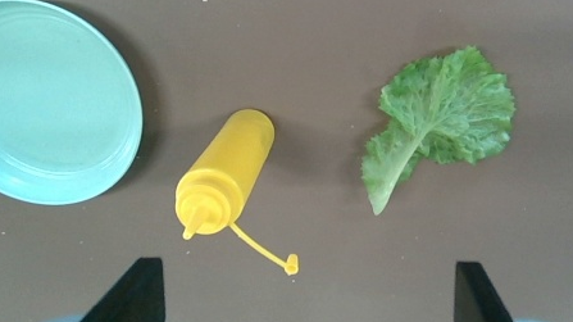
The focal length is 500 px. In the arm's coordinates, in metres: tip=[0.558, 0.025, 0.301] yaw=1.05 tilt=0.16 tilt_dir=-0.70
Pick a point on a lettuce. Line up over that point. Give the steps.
Lettuce: pixel (441, 119)
Spot straight below the gripper: (341, 68)
Error right in the image ≈ 0.090 m
Error up in the image ≈ -0.044 m
Image right, in the arm's axes = (cos(yaw), sin(yaw)) = (cos(1.05), sin(1.05)) = (0.498, 0.867)
Image up, in the arm's axes = (-sin(yaw), cos(yaw)) = (-0.867, 0.498)
Move = error right × image right + error up × image up = 0.090 × (0.498, 0.867) + (-0.044) × (-0.867, 0.498) = (0.083, 0.056) m
Goal = tip + move = (0.558, 0.025) + (0.083, 0.056) = (0.641, 0.081) m
Distance to move = √(0.083² + 0.056²) = 0.100 m
Already lined up (within 0.02 m)? 0.100 ≥ 0.02, so no
